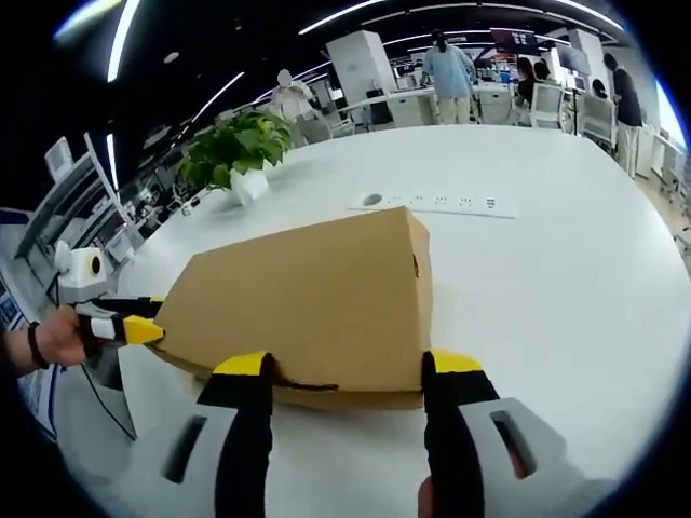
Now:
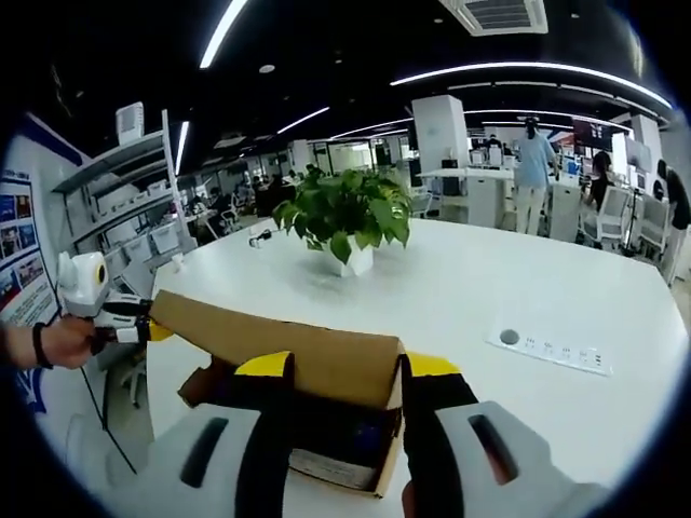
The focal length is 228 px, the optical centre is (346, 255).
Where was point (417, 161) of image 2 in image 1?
[343, 99]
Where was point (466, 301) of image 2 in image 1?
[339, 186]
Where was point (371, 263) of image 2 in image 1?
[266, 185]
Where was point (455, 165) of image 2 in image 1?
[380, 94]
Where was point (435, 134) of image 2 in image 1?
[355, 69]
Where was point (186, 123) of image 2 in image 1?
[109, 136]
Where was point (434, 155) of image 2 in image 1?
[358, 89]
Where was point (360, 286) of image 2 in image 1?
[256, 206]
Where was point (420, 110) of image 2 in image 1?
[336, 51]
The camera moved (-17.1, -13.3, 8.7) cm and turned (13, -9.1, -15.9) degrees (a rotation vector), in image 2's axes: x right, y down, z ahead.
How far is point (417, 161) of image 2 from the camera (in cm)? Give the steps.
Same point in image 1: (343, 99)
Lens distortion: too large to triangulate
Estimated depth ≈ 515.5 cm
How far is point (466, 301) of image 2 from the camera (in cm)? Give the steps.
Same point in image 1: (339, 186)
Lens distortion: too large to triangulate
Estimated depth ≈ 44.6 cm
